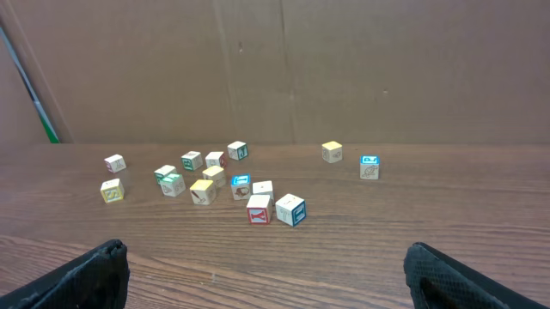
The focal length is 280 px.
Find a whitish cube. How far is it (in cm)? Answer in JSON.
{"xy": [112, 189], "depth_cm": 50.4}
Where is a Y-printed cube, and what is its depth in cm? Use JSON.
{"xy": [290, 204], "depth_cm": 38.5}
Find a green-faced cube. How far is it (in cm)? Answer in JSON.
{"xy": [237, 148], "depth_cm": 59.7}
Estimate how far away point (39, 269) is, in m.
0.37
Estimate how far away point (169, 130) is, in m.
0.77
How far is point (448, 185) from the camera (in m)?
0.43
